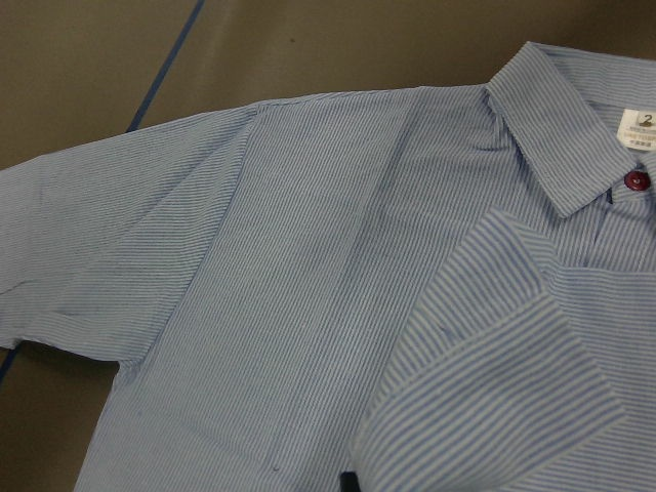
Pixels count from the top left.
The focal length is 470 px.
Does the surface at 30,127 or the surface at 461,121 sit farther from the camera? Tell me briefly.
The surface at 30,127 is more distant.
I want to know how far the surface at 324,268 is from the camera. (in metres) Tell me briefly.
The camera is 0.320 meters from the surface at 324,268.
Q: distance between the surface at 324,268 and the surface at 396,240? (in metres) Tell me briefly.
About 0.052 meters, straight-line.
